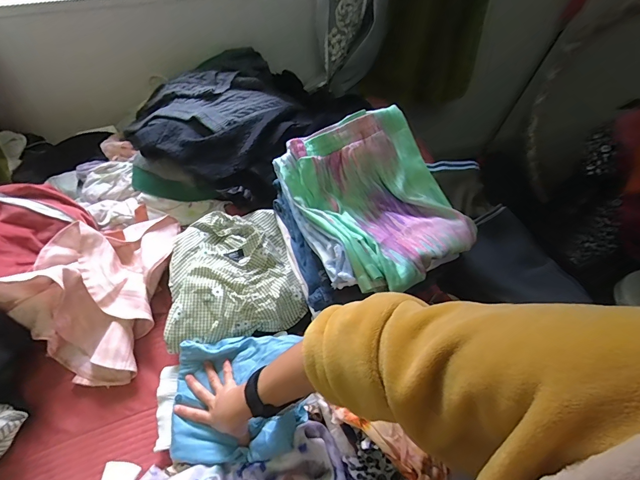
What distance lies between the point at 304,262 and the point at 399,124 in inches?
13.10

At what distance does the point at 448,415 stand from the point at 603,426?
10.4cm

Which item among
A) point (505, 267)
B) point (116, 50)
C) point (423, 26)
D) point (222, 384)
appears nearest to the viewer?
point (222, 384)

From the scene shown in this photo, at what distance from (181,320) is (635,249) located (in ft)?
3.534

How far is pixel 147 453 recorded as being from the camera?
0.582 meters

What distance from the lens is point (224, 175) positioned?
82.0cm

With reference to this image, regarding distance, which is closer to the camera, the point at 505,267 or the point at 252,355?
the point at 252,355

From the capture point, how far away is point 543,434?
182 mm

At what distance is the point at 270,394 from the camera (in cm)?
47.3

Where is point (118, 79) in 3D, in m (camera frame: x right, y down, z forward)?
(-0.621, -0.492, 1.066)

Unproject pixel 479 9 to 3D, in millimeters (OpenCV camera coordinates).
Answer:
(470, -683, 1076)

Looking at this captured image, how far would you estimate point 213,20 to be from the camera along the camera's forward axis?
1017 millimetres

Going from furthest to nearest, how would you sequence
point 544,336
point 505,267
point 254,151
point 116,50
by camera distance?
point 116,50 > point 254,151 > point 505,267 > point 544,336

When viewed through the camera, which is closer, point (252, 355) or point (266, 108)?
point (252, 355)

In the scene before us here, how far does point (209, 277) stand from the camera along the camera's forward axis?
2.248 ft

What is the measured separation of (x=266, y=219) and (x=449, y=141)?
111.9cm

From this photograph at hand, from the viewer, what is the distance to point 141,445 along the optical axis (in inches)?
23.38

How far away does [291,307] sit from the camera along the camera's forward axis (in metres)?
0.700

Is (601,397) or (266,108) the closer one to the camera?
(601,397)

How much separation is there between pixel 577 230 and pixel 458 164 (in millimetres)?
467

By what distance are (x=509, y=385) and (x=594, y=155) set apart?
103.7 cm

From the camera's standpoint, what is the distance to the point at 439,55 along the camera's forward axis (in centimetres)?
119.5

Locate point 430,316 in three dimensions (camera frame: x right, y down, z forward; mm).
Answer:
(93, 65, 305)
